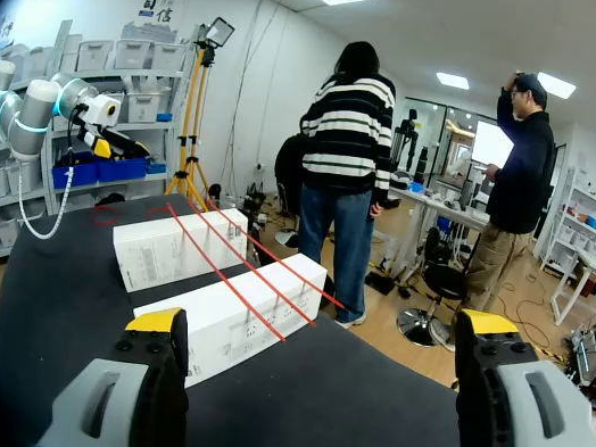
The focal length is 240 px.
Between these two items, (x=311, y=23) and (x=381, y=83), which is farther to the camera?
(x=311, y=23)

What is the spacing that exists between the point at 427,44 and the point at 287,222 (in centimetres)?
309.2

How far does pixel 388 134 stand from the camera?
37.26 inches

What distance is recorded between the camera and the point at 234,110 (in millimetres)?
2458

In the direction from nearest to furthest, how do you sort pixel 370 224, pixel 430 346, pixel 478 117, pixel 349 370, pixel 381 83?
pixel 349 370
pixel 381 83
pixel 370 224
pixel 430 346
pixel 478 117

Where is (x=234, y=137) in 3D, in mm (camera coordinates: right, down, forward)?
(-754, -993, 2607)

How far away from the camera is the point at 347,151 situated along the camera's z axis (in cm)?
98.0

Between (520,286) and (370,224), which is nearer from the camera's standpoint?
(370,224)

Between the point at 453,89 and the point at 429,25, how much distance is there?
2.501m

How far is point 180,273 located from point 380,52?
4437 mm

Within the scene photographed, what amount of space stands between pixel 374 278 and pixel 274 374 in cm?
174.3

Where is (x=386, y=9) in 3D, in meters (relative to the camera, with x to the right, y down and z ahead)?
(0.917, -2.396, 1.742)

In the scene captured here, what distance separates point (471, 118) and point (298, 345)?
578.8cm

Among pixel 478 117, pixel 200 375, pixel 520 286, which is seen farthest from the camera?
pixel 478 117

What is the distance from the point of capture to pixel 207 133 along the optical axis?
233.7cm

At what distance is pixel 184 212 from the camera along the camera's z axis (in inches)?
27.63

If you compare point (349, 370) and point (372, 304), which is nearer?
point (349, 370)

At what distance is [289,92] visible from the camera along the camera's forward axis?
2.860 metres

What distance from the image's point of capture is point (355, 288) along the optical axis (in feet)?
3.977

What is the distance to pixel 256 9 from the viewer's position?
194.3 centimetres

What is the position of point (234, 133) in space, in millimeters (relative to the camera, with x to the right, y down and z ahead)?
(-751, -1026, 2582)

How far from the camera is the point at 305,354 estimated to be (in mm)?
332

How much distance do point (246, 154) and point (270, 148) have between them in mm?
376
